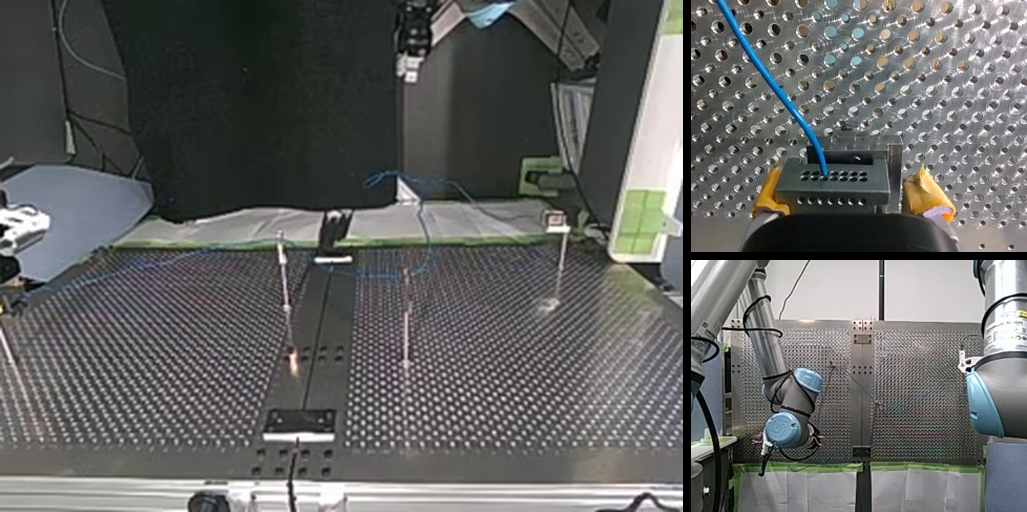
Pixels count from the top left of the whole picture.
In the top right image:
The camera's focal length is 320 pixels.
range to the grey connector at [832, 182] (mm) = 114
the point at [990, 187] or the perforated table at [979, 79] farther away = point at [990, 187]
the point at [893, 60] camera range (mm) = 241
the point at [721, 108] vs the point at [796, 162] depth delta (mm) = 125
estimated 3D distance, the grey connector at [832, 182] to the perforated table at [979, 79] (mm) = 180
depth order the point at [832, 182] vs the point at [1020, 178] - farther = point at [1020, 178]
